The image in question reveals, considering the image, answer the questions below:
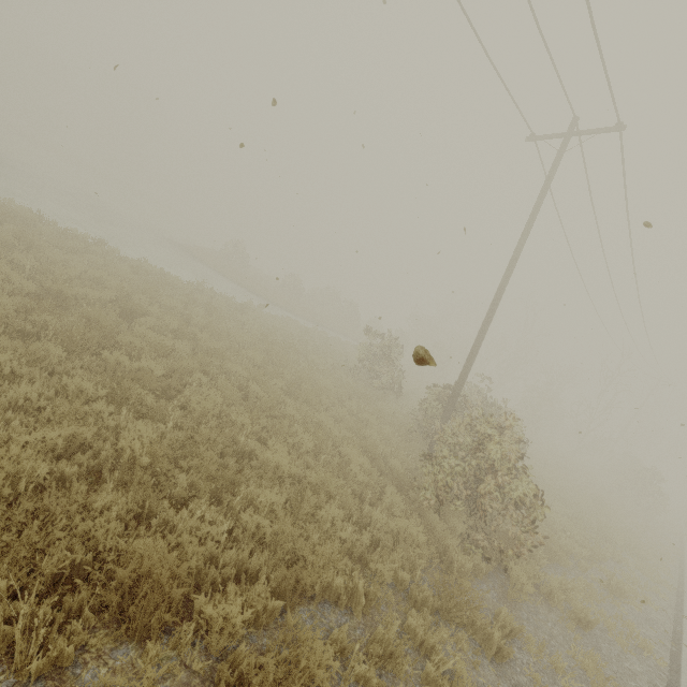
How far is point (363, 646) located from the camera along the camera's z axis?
411cm

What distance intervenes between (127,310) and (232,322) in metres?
4.87

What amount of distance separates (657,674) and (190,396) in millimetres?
10725

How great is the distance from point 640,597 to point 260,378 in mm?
12629

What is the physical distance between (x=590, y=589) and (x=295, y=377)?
976 centimetres

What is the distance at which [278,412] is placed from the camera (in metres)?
8.61

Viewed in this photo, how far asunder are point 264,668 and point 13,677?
1.88m

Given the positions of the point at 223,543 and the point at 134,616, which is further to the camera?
the point at 223,543

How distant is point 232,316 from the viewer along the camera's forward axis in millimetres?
15039

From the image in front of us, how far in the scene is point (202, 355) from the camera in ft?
27.3

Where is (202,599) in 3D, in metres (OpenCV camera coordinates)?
(-1.42, 2.58, 3.46)

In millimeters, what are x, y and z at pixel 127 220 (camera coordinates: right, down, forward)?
(-17070, -9700, 27109)

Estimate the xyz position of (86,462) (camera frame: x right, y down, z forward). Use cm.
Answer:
(-334, 154, 447)

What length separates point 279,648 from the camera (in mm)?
3607

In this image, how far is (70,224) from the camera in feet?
56.0

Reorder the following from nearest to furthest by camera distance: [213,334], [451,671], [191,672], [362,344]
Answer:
[191,672], [451,671], [213,334], [362,344]

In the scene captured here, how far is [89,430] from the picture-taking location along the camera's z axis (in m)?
4.79

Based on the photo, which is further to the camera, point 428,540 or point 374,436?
point 374,436

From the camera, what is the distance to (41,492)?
4008mm

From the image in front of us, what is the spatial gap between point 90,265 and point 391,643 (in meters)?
13.3

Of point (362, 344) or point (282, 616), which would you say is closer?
point (282, 616)

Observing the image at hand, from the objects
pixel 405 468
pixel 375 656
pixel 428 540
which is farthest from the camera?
pixel 405 468

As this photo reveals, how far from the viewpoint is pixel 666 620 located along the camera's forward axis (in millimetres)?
9359
